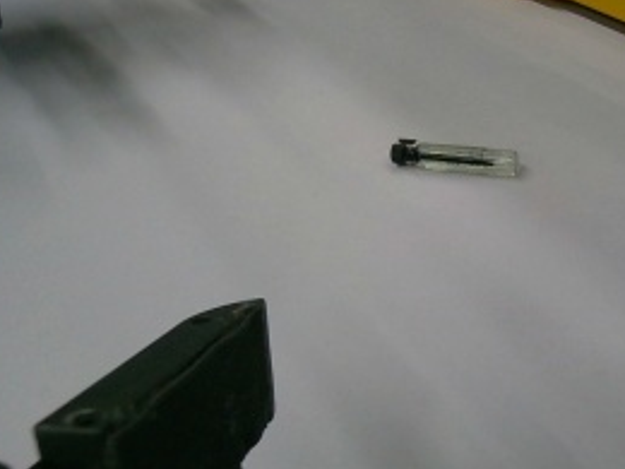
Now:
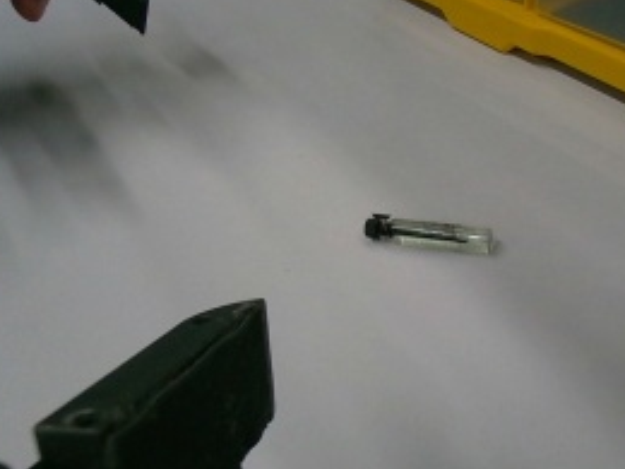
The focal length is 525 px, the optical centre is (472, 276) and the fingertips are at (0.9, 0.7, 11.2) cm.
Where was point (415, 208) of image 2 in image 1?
[438, 134]
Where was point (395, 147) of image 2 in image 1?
[415, 81]
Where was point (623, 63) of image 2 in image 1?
out of view
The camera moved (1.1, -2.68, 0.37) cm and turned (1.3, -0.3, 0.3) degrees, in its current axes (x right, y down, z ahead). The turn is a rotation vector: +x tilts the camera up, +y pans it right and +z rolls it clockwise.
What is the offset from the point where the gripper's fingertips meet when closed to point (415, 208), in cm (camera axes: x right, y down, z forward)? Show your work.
Same point in image 1: (438, 134)
Lens distortion: small
Corrected for the turn = (438, 134) rotated by (-1.3, 0.3, -0.3) degrees = (440, 147)
Disparity in y = 147 - 208 = -61 px
Pixels from centre = 147 - 276 = -129 px
Depth = (focal length * move down - pixels from centre * move ahead) / disparity = (525 * (-2.68) - (-129) * 0.37) / (-61) = (-1407 - (-47.73)) / (-61) = -1359.27 / (-61) = 22.3 cm
Right of the camera = (x - centre x) * depth / focal length = (415 - 472) * 22.3 / 525 = -2.4 cm
Down from the camera = (y - centre y) * depth / focal length = (208 - 276) * 22.3 / 525 = -2.9 cm
Offset = (right, down, depth) - fingertips = (-2.4, -2.9, 22.3) - (0.9, 0.7, 11.2) = (-3.3, -3.6, 11.1) cm
Between the fingers? no
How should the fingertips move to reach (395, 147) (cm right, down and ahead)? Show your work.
Same point in image 1: (415, 81)
Lens distortion: small
Corrected for the turn = (415, 81) rotated by (-1.3, 0.3, -0.3) degrees = (417, 95)
Disparity in y = 95 - 147 = -52 px
Pixels from centre = 95 - 276 = -181 px
Depth = (focal length * move down - pixels from centre * move ahead) / disparity = (525 * (-2.68) - (-181) * 0.37) / (-52) = (-1407 - (-66.97)) / (-52) = -1340.03 / (-52) = 25.8 cm
Right of the camera = (x - centre x) * depth / focal length = (395 - 472) * 25.8 / 525 = -3.8 cm
Down from the camera = (y - centre y) * depth / focal length = (147 - 276) * 25.8 / 525 = -6.3 cm
Offset = (right, down, depth) - fingertips = (-3.8, -6.3, 25.8) - (0.9, 0.7, 11.2) = (-4.7, -7.0, 14.6) cm
Between the fingers? no
